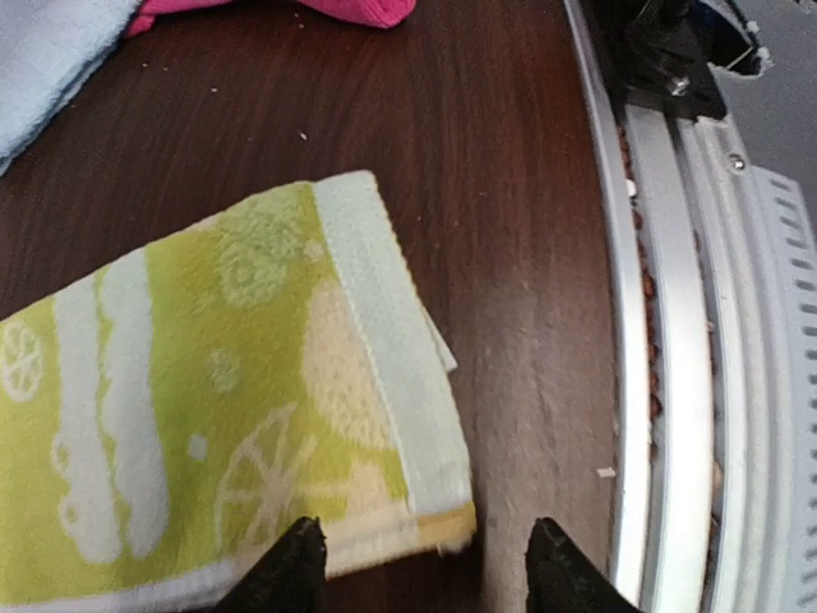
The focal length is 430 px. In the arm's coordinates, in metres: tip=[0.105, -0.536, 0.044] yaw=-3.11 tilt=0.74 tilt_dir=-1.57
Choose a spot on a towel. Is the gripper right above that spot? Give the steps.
Towel: at (239, 379)
Spot straight below the gripper: (421, 525)
Offset right in the picture ≈ -0.058 m
Offset up in the picture ≈ 0.042 m
Picture right, in the arm's axes = (cos(yaw), sin(yaw)) = (cos(-3.11), sin(-3.11)) = (-1.000, -0.032)
Picture up, in the arm's axes = (-sin(yaw), cos(yaw)) = (0.032, -1.000)
Move = offset right × picture right + offset up × picture up = -0.058 × (-1.000, -0.032) + 0.042 × (0.032, -1.000) = (0.059, -0.040) m
Target = tip + move = (0.105, -0.536) + (0.059, -0.040) = (0.164, -0.576) m
Length of the move = √(0.059² + (-0.040)²) = 0.071 m
Lined up (within 0.02 m)? 0.071 ≥ 0.02, so no
